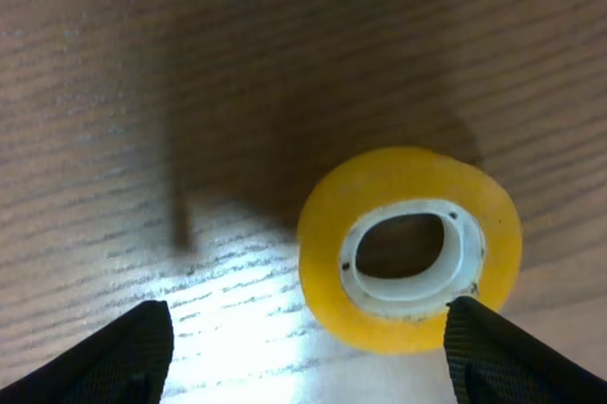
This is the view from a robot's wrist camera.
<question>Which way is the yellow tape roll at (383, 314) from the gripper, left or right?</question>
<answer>Right.</answer>
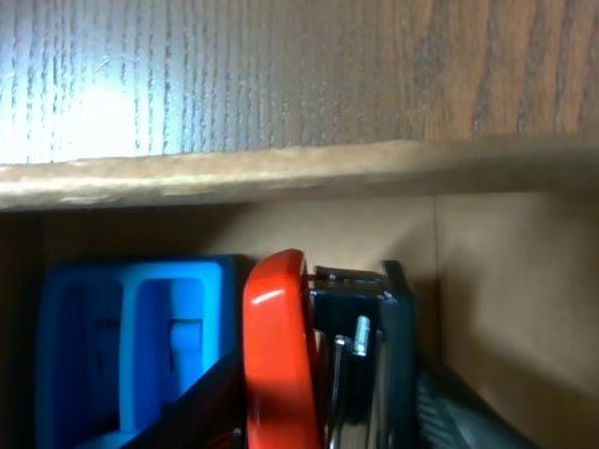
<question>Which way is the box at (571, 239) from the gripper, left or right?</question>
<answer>Right.</answer>
